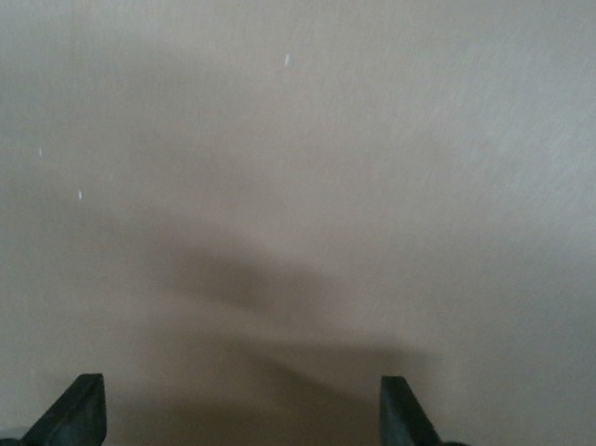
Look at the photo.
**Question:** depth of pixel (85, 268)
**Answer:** 213 millimeters

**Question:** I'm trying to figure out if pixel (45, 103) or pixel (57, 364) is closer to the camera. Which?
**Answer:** pixel (45, 103)

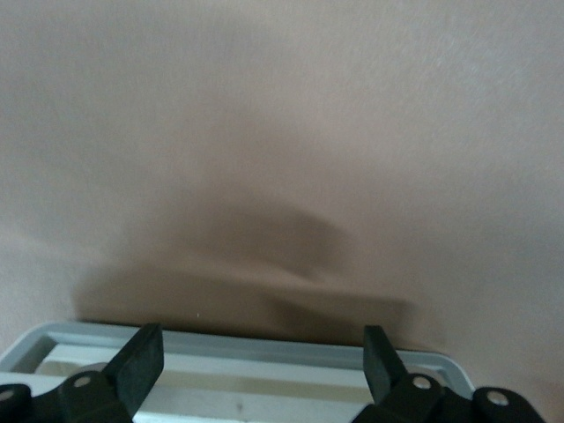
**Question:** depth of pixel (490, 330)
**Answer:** 217 millimeters

